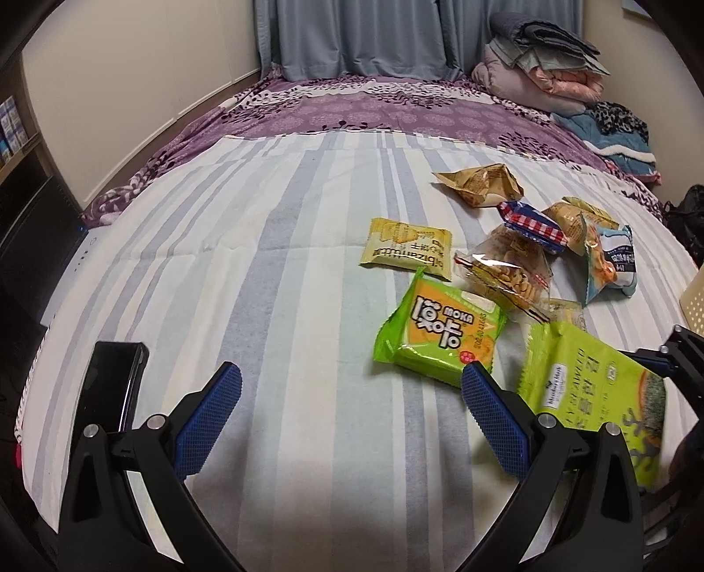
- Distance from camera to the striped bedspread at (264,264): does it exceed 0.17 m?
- Yes.
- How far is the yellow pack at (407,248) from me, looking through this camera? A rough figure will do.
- Somewhere near 0.21 m.
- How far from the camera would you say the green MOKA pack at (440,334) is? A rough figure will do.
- I'd say 0.15 m.
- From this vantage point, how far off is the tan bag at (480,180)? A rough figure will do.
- The tan bag at (480,180) sits about 0.25 m away.
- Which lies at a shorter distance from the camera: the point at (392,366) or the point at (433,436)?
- Going with the point at (433,436).
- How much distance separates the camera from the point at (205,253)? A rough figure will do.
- 0.24 m.
